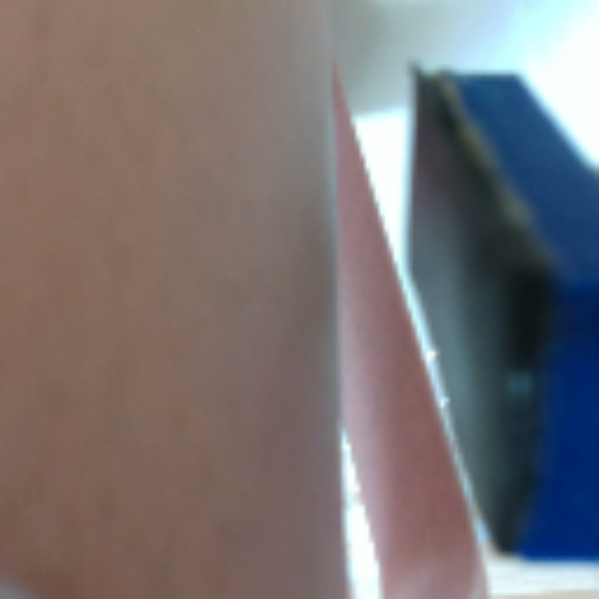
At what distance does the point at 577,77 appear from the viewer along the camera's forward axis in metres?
0.227
